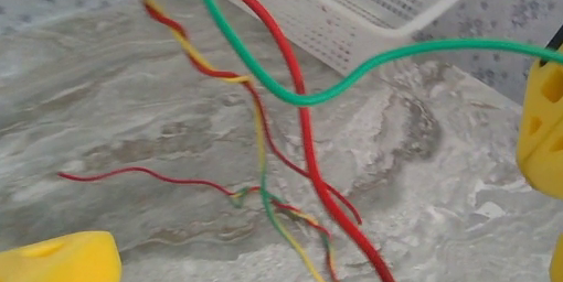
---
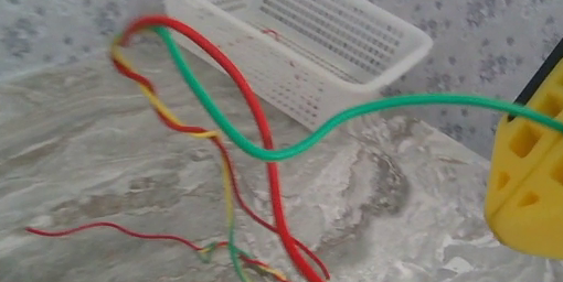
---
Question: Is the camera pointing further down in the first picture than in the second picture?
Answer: yes

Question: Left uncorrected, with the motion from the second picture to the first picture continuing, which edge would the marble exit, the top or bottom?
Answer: top

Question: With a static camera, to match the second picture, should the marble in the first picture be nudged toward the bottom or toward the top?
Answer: toward the bottom

